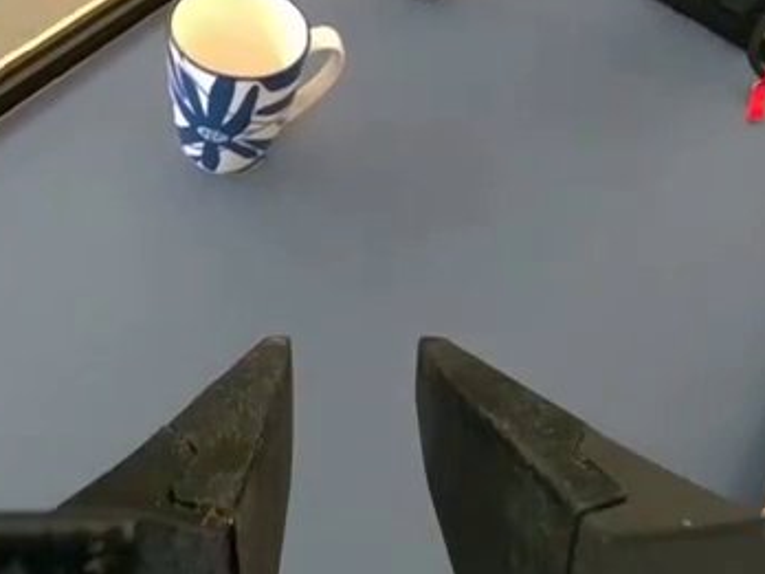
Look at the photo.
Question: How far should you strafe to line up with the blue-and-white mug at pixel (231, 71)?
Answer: About 4.8 cm to the left, I think.

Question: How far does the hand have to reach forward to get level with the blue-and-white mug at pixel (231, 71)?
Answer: The blue-and-white mug at pixel (231, 71): 34.7 cm.

